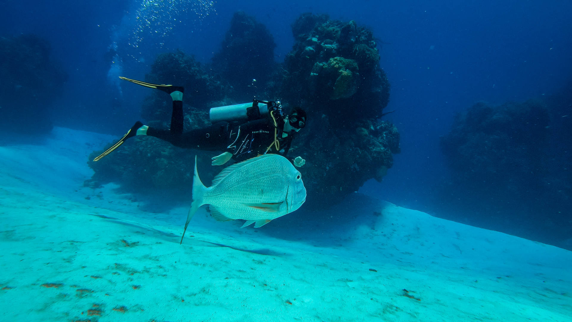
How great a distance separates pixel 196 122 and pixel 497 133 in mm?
24387

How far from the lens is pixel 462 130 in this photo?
2052cm

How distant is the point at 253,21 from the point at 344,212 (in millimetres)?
17823

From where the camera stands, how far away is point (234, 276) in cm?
204

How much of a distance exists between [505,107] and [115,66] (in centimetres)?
4803

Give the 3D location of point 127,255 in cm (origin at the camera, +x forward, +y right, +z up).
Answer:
(205, -157, -94)

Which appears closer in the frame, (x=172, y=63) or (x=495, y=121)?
(x=172, y=63)

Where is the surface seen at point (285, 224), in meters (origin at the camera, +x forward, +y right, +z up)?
(8.56, -0.01, -2.62)

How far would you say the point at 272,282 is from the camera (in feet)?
6.92

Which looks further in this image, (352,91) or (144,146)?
(144,146)

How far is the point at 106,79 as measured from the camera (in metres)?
29.2

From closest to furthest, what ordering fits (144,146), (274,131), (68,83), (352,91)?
(274,131), (352,91), (144,146), (68,83)

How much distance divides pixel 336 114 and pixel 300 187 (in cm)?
698

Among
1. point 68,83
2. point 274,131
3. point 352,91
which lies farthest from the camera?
point 68,83

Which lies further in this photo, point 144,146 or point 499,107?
point 499,107

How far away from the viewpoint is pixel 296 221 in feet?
28.7

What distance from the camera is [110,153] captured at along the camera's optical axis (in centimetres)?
1318

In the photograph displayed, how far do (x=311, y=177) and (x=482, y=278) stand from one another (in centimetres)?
517

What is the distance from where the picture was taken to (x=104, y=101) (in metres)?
26.6

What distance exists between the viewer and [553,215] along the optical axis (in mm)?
15328

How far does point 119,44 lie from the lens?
32031mm

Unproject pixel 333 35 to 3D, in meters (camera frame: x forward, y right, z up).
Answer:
(9.08, 2.11, 5.52)

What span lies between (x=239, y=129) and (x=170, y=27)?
126ft
